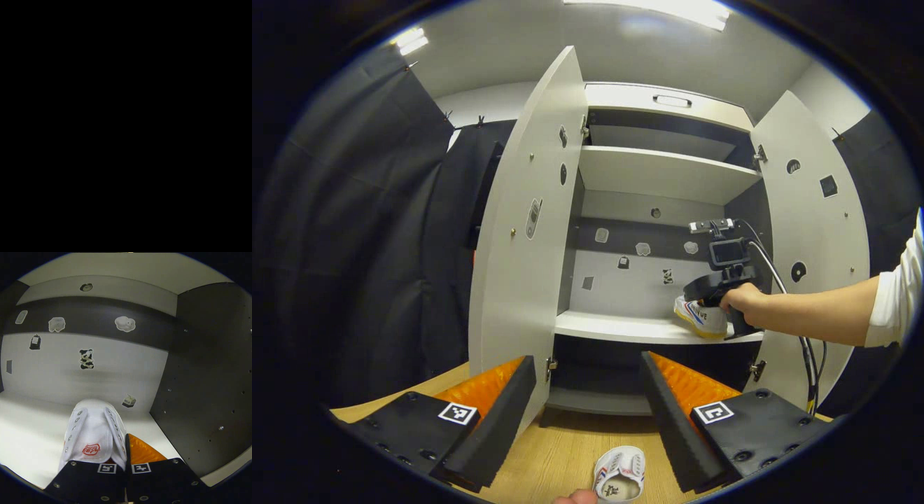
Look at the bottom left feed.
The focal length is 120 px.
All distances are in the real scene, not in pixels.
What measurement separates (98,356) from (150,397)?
0.631 feet

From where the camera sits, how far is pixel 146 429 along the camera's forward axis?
24.9 centimetres

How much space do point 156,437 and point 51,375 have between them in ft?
1.011

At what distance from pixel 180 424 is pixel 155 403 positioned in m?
0.123

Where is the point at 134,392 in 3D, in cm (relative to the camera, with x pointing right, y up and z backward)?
(2.2, -4.5, -29.8)

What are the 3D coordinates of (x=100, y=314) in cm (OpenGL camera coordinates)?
(-5.8, 16.4, -21.1)

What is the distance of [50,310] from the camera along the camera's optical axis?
0.176 m

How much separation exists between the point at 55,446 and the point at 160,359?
1.066ft

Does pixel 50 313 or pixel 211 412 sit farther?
pixel 50 313

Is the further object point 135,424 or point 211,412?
point 135,424

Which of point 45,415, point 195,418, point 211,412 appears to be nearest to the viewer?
point 211,412

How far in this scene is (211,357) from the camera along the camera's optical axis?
0.148 meters

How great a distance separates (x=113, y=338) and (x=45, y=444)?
0.945ft

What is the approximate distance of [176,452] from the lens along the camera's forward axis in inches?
6.63

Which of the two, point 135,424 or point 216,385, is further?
point 135,424

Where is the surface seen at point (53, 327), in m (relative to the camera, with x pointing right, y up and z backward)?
(-0.168, 0.137, -0.196)

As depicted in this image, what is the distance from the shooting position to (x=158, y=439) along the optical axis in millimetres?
215

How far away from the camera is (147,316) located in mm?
233

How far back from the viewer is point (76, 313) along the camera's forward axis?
0.649ft

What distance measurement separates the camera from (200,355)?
17.5 centimetres

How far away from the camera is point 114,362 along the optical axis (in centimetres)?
25.8

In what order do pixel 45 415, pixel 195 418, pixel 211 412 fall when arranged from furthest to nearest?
pixel 45 415
pixel 195 418
pixel 211 412

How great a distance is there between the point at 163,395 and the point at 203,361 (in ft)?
0.488
